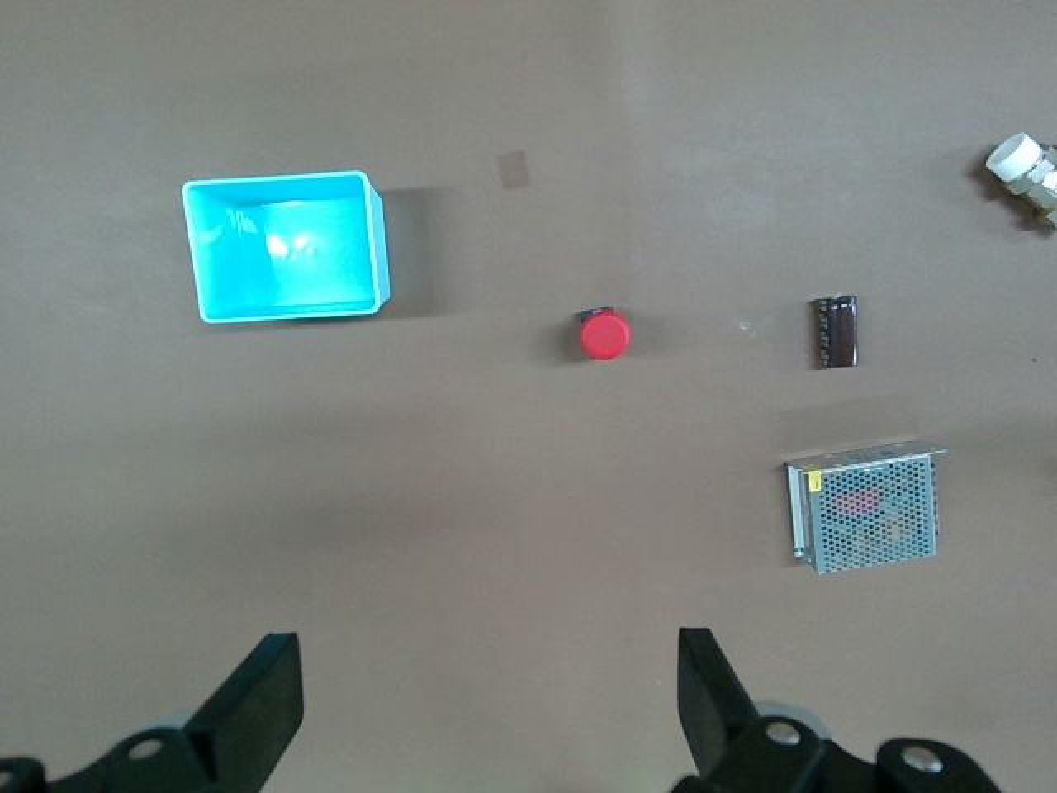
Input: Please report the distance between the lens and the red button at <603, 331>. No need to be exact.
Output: ~0.50 metres
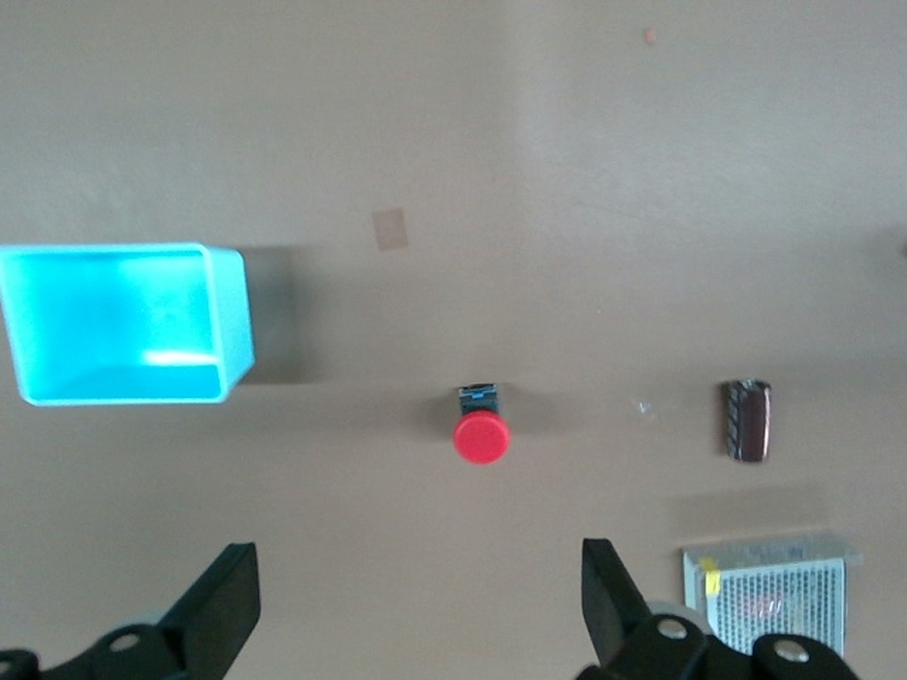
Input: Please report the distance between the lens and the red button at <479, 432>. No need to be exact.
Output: ~0.37 metres
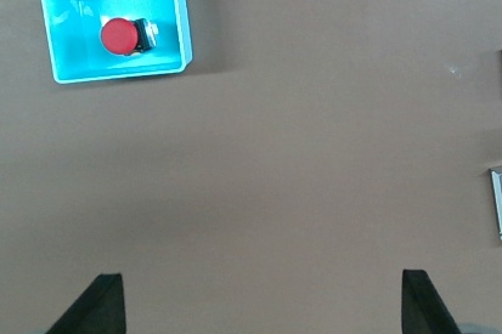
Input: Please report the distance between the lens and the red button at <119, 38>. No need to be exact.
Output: ~0.49 metres
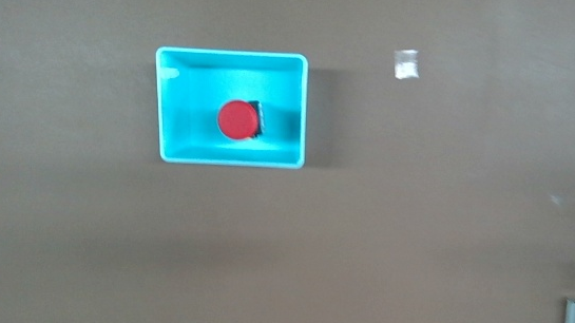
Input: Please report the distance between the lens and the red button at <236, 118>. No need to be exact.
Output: ~0.40 metres
